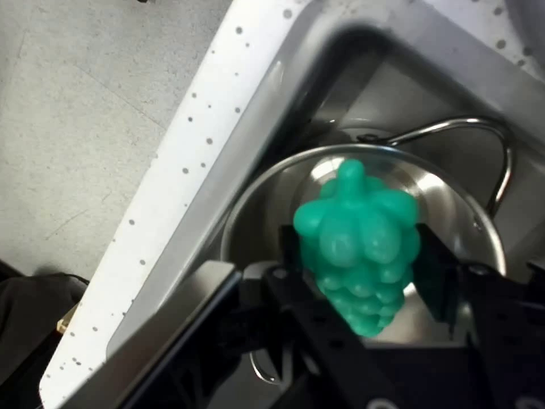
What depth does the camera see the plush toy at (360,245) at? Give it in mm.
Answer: about 140mm
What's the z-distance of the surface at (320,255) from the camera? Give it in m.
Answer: about 0.147m
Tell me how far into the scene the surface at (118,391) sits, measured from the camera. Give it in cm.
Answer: about 7.7cm
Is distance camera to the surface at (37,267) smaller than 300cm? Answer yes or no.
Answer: yes
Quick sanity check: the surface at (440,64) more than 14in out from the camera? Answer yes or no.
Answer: no
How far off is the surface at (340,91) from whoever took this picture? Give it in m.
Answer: about 0.191m
